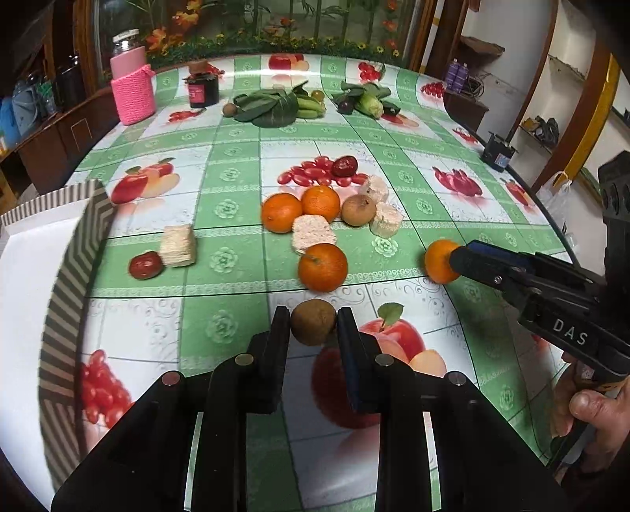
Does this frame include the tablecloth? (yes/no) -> Yes
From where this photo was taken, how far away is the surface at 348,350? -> 86 mm
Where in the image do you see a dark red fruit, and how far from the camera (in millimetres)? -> 145,266, 141 mm
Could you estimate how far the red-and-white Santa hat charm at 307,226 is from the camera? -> I can't spot any red-and-white Santa hat charm.
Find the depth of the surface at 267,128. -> 292 mm
